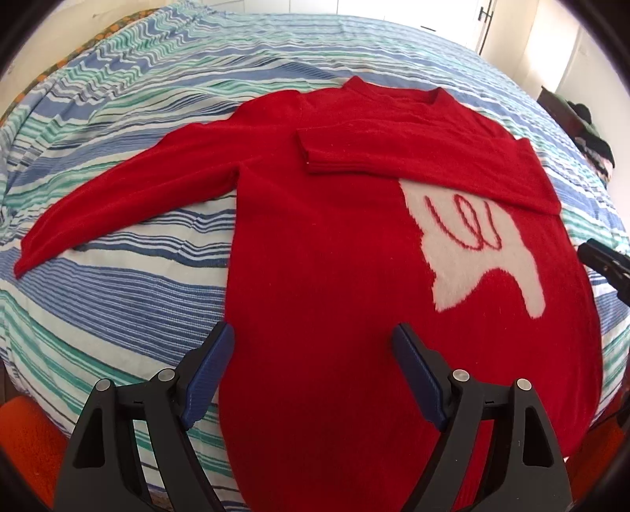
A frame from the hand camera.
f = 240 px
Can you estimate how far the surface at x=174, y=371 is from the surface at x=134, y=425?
about 0.088 metres
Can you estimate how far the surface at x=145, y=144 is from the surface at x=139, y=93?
about 0.187 metres
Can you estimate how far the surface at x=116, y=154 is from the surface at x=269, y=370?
about 0.305 metres
